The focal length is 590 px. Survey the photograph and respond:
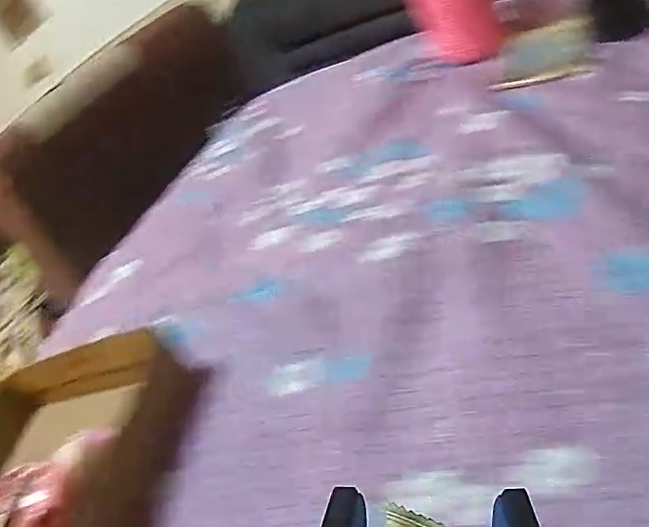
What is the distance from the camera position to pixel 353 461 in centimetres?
24.0

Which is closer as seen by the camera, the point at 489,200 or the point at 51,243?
the point at 489,200

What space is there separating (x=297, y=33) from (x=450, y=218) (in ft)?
4.648

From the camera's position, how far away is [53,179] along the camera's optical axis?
4.529ft

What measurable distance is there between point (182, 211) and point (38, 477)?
1.072 ft

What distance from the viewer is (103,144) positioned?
151.1 cm

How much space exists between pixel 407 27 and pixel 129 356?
1315 millimetres

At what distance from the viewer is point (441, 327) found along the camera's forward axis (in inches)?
10.76

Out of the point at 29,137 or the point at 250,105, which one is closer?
the point at 250,105

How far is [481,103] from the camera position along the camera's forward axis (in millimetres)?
452

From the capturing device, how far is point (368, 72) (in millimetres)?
648

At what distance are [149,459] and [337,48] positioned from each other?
4.727ft

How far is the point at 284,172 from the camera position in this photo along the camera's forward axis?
0.532m

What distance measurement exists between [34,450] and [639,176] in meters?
0.448

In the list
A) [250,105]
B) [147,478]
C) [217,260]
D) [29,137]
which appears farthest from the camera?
[29,137]

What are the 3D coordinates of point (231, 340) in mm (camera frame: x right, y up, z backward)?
(-59, -47, -362)

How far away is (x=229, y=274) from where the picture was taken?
423 mm

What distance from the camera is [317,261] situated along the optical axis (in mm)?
378

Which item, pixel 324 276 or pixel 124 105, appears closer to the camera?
pixel 324 276

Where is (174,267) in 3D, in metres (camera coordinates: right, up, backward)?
(-0.127, -0.001, -0.485)

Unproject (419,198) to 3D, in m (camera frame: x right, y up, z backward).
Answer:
(0.060, 0.043, -0.375)

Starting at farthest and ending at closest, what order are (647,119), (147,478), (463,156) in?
1. (463,156)
2. (647,119)
3. (147,478)

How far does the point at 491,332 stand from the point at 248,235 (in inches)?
9.79
